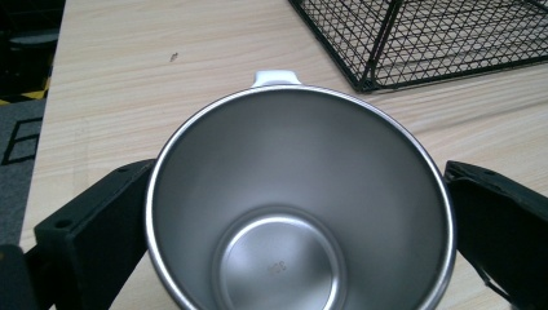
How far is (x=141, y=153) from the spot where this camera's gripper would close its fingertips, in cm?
14.3

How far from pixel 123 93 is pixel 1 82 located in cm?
130.4

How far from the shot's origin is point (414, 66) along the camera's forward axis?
0.929ft

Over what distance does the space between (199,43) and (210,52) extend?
2.0 centimetres

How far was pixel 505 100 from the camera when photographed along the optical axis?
261 millimetres

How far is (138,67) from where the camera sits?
26.8 centimetres

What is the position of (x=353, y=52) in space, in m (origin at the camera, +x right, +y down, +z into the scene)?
(0.082, -0.106, 0.288)

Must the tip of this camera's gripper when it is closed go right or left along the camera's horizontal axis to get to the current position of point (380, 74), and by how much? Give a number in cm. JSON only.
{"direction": "right", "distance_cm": 9.4}

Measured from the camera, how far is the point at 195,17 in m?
0.33

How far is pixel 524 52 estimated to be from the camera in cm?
30.4

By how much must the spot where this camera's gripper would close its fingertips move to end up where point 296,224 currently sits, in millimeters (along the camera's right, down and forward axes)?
(-1, 19, -6)

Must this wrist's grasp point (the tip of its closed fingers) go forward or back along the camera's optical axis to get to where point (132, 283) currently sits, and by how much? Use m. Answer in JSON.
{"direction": "forward", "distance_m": 0.040}

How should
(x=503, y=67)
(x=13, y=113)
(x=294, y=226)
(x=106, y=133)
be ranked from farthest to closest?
(x=13, y=113) > (x=503, y=67) > (x=106, y=133) > (x=294, y=226)

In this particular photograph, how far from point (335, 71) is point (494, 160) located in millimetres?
153

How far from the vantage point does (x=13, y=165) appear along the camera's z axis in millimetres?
890

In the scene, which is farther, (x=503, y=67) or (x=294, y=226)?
(x=503, y=67)

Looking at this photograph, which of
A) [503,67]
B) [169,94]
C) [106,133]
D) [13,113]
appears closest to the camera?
[106,133]

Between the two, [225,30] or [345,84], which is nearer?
[345,84]

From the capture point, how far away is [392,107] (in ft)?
0.81

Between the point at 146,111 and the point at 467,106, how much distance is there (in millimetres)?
283

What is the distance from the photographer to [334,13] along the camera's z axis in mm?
322

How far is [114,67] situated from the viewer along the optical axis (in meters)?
0.27

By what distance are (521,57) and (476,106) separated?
0.12 meters

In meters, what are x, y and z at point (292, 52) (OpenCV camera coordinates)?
(0.019, -0.108, 0.292)

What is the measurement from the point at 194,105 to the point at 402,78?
0.20 metres

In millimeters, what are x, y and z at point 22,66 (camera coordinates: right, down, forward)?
(-1057, -373, 1170)

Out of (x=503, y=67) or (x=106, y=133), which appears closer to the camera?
(x=106, y=133)
